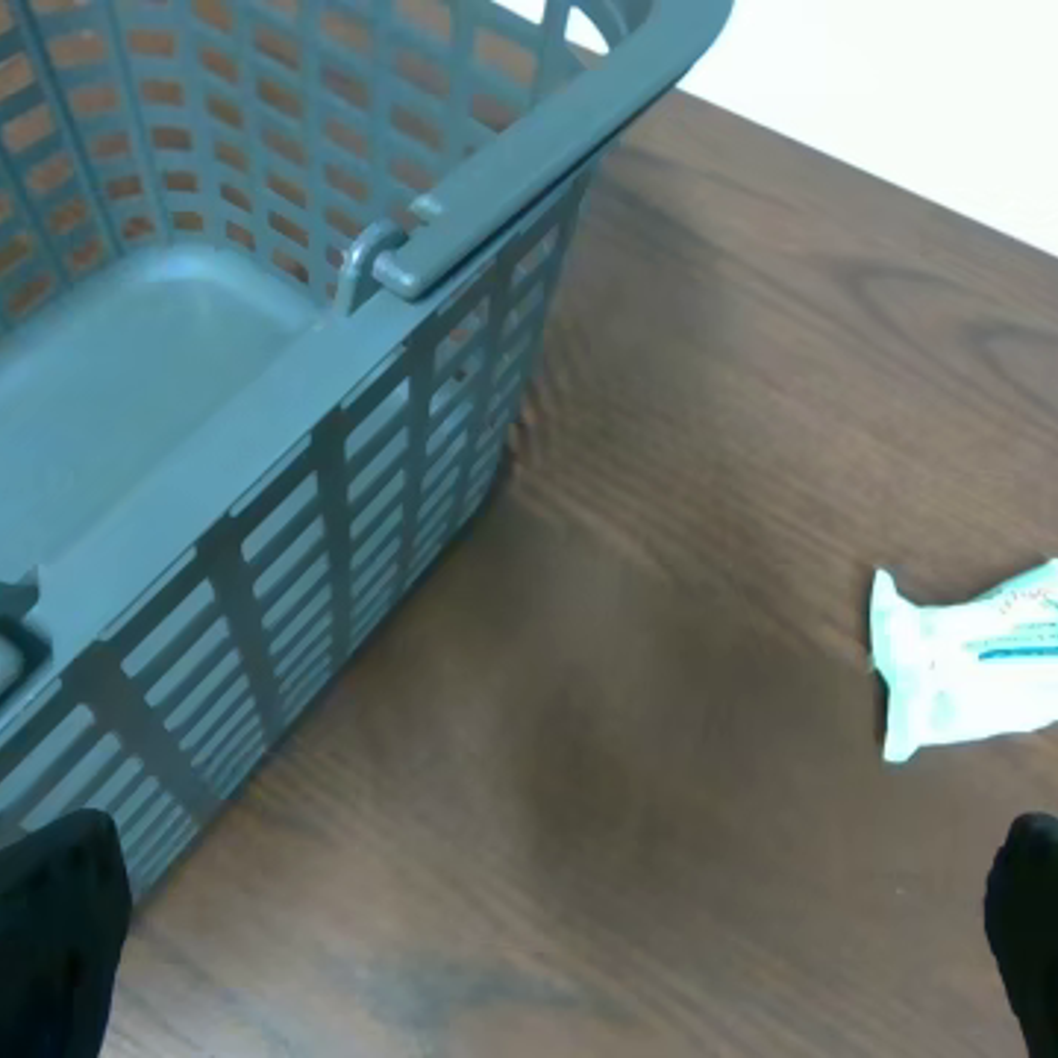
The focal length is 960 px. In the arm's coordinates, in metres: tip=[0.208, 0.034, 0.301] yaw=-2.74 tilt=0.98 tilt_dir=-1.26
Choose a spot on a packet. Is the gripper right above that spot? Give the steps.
Packet: at (991, 662)
Spot straight below the gripper: (437, 1020)
Gap right in the image ≈ 0.240 m
Gap up in the image ≈ 0.147 m
Image right, in the arm's axes = (cos(yaw), sin(yaw)) = (cos(-2.74), sin(-2.74)) = (-0.920, -0.391)
Image up, in the arm's axes = (-sin(yaw), cos(yaw)) = (0.391, -0.920)
Move = gap right × image right + gap up × image up = 0.240 × (-0.920, -0.391) + 0.147 × (0.391, -0.920) = (-0.163, -0.229) m
Goal = tip + move = (0.208, 0.034) + (-0.163, -0.229) = (0.045, -0.195) m
Length of the move = √((-0.163)² + (-0.229)²) = 0.281 m
Lined up (within 0.02 m)? 0.281 ≥ 0.02, so no
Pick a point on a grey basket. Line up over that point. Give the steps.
Grey basket: at (24, 524)
Spot straight below the gripper: (437, 1020)
Gap right in the image ≈ -0.198 m
Gap up in the image ≈ 0.194 m
Image right, in the arm's axes = (cos(yaw), sin(yaw)) = (cos(-2.74), sin(-2.74)) = (-0.920, -0.391)
Image up, in the arm's axes = (-sin(yaw), cos(yaw)) = (0.391, -0.920)
Move = gap right × image right + gap up × image up = -0.198 × (-0.920, -0.391) + 0.194 × (0.391, -0.920) = (0.258, -0.101) m
Goal = tip + move = (0.208, 0.034) + (0.258, -0.101) = (0.466, -0.067) m
Length of the move = √(0.258² + (-0.101)²) = 0.277 m
Already lined up (within 0.02 m)? 0.277 ≥ 0.02, so no
